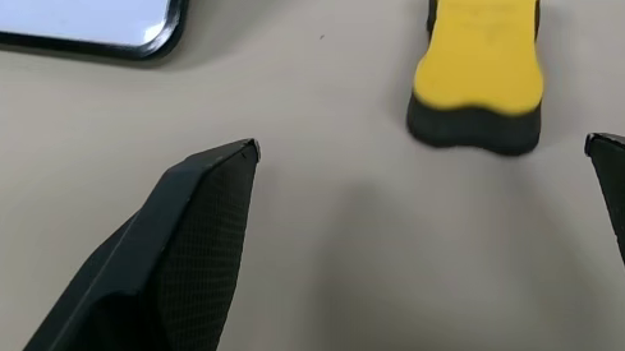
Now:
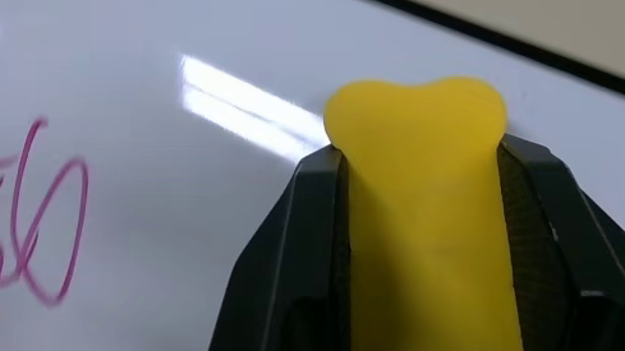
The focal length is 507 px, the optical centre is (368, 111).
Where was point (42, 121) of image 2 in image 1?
out of view
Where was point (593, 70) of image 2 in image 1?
out of view
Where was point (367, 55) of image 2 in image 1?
out of view
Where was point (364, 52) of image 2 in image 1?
out of view
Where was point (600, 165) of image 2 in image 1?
out of view
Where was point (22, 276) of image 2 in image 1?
out of view
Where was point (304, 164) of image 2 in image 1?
on the gripper
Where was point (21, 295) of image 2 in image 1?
out of view
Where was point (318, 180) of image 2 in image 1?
on the gripper
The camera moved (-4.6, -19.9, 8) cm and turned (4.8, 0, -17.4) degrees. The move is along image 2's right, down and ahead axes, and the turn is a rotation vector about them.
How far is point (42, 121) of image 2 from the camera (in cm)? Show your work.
In image 1: out of view, so can't triangulate
Estimated depth ≈ 13.7 cm
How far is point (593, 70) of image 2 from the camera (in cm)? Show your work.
In image 1: out of view, so can't triangulate
Estimated depth ≈ 12.3 cm
